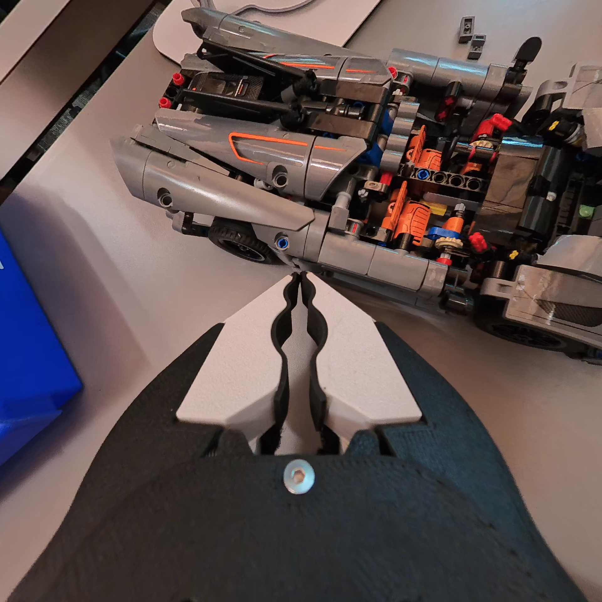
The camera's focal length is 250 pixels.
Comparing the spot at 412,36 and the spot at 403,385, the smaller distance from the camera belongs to the spot at 403,385.
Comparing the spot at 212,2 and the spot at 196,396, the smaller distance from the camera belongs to the spot at 196,396.
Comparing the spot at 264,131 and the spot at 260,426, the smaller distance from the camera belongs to the spot at 260,426.
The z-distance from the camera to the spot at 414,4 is 19.0 cm.
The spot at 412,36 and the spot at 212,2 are 15.8 cm apart.
